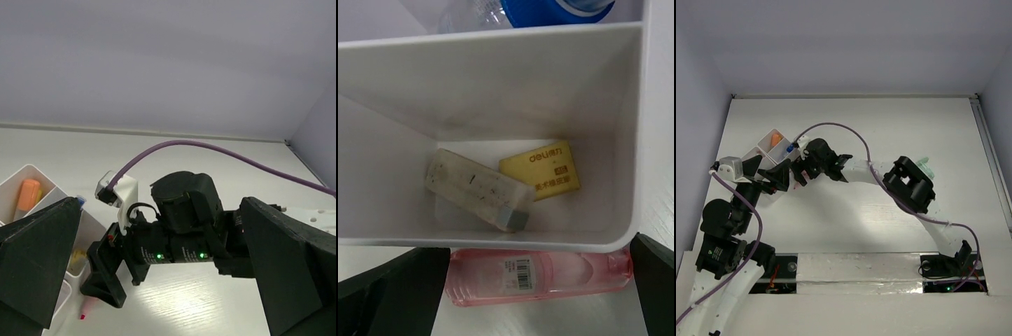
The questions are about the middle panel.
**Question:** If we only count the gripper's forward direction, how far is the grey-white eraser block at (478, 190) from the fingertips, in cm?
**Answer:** About 0.8 cm.

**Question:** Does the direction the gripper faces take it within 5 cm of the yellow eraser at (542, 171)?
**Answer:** Yep.

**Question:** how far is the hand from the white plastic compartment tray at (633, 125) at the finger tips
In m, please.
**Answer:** About 0.082 m.

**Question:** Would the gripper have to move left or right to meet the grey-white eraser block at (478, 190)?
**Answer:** Left.

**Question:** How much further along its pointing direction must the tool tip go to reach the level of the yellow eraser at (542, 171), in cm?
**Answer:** About 1.9 cm.

